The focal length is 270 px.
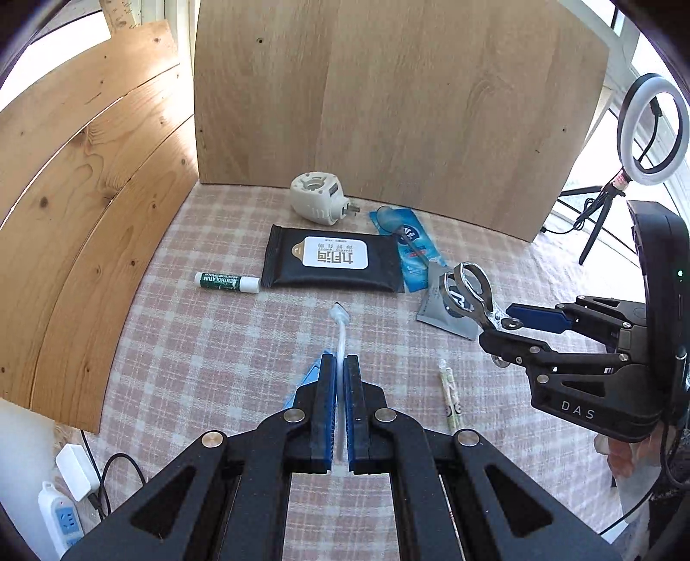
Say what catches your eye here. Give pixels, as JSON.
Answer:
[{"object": "white USB cable", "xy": [342, 321]}, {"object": "clamp", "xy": [472, 286]}]

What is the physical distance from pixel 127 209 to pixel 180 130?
144 millimetres

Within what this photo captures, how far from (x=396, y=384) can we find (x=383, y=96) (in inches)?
12.01

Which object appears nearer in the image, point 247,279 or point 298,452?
point 298,452

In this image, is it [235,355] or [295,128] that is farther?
[295,128]

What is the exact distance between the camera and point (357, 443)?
2.65 inches

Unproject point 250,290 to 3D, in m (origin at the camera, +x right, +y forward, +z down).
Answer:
(-0.088, 0.247, -0.001)

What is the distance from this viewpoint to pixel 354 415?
78 mm

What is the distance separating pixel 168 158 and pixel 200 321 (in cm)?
21.9

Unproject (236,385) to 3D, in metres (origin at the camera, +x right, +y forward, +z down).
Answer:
(-0.090, 0.207, 0.081)

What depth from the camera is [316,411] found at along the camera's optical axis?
0.079 metres

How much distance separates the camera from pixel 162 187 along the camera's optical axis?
0.258m

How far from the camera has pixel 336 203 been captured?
11.14 inches

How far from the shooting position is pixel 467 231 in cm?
34.6

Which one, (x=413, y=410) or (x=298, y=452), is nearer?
(x=298, y=452)

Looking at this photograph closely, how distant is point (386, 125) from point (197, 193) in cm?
26.7

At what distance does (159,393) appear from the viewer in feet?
0.621

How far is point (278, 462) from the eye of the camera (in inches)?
2.21
